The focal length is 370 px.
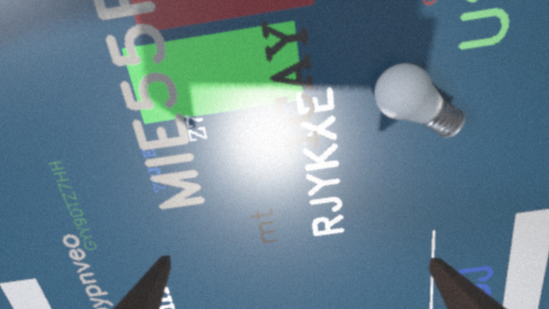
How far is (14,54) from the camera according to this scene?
0.533 feet

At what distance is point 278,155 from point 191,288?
0.098 meters

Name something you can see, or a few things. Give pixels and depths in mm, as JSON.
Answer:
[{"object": "bulb", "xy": [416, 100], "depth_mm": 151}]

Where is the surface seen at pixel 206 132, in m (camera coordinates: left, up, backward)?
(0.033, 0.011, -0.178)

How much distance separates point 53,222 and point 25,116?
5.8cm

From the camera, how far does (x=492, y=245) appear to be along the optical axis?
0.681 ft

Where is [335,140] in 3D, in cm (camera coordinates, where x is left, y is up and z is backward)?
(-3.0, 0.7, -18.1)

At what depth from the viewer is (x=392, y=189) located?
19.2 cm

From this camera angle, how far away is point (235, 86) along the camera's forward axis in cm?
17.0

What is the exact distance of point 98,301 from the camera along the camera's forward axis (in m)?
0.215

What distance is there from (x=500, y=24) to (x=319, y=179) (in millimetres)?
105

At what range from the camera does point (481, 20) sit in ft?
0.534

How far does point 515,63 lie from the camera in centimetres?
17.0

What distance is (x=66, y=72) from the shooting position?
0.544 ft
